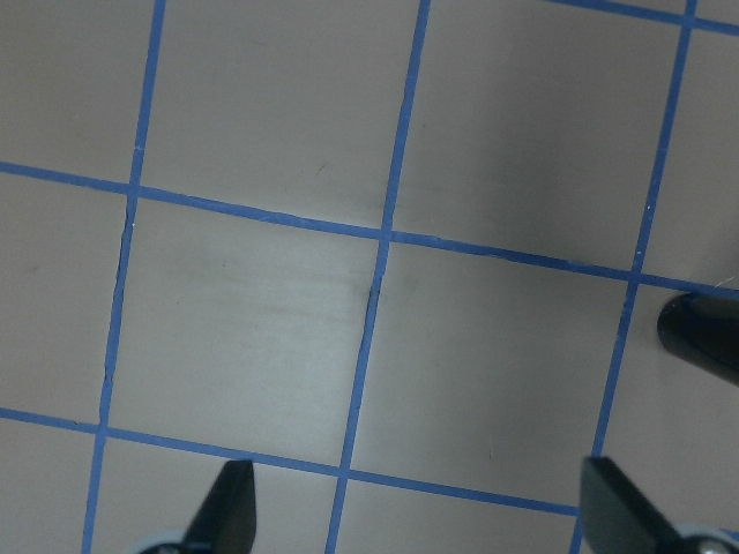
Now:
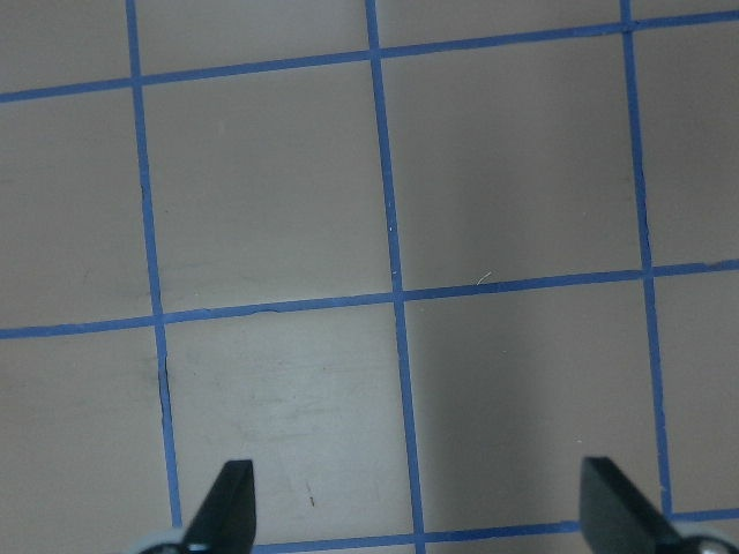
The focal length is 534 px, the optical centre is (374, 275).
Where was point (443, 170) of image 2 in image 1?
[719, 162]
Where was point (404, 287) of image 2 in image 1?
[644, 269]
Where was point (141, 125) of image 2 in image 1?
[422, 24]
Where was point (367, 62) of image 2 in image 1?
[677, 28]
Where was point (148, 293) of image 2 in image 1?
[381, 205]
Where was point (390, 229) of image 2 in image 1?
[648, 207]
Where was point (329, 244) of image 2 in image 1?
[582, 205]
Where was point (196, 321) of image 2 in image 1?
[423, 247]
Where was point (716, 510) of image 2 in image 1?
out of view
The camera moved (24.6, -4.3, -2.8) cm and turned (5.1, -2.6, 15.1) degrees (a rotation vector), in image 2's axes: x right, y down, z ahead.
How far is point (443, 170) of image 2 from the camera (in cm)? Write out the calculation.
Match in image 1: (719, 162)
Lens distortion: small
Corrected for the turn = (719, 162) rotated by (-5.1, 2.6, -15.1) degrees = (710, 119)
Parallax in x = 710 - 443 = 267 px
Pixels from centre = 710 - 374 = 336 px
Depth = (focal length * move right - pixels from centre * move ahead) / parallax = (534 * 24.6 - 336 * (-2.8)) / 267 = (13136.4 - (-940.8)) / 267 = 14077.2 / 267 = 52.7 cm
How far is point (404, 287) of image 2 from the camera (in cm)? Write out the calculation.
Match in image 1: (644, 269)
Lens distortion: small
Corrected for the turn = (644, 269) rotated by (-5.1, 2.6, -15.1) degrees = (669, 242)
Parallax in x = 669 - 404 = 265 px
Pixels from centre = 669 - 374 = 295 px
Depth = (focal length * move right - pixels from centre * move ahead) / parallax = (534 * 24.6 - 295 * (-2.8)) / 265 = (13136.4 - (-826)) / 265 = 13962.4 / 265 = 52.7 cm
